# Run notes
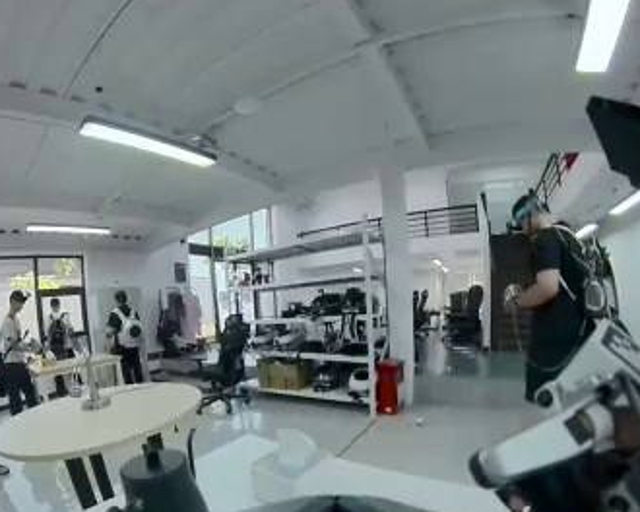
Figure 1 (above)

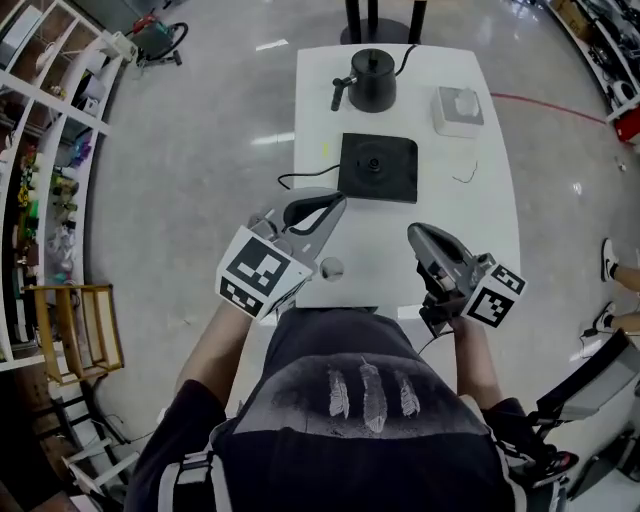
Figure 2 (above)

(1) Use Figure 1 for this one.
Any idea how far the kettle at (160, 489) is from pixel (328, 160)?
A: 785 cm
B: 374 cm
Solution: B
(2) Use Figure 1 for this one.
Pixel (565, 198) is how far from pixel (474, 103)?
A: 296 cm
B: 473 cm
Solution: A
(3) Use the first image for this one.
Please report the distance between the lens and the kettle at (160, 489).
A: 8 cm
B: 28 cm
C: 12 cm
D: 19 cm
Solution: B
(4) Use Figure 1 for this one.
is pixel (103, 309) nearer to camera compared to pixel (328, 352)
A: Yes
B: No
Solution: B
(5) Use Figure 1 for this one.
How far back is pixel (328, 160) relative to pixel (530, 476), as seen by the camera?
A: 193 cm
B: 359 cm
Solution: B
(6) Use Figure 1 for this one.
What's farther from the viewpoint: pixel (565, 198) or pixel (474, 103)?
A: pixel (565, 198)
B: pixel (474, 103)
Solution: A
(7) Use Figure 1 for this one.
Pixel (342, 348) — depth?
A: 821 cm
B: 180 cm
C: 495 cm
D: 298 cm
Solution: D
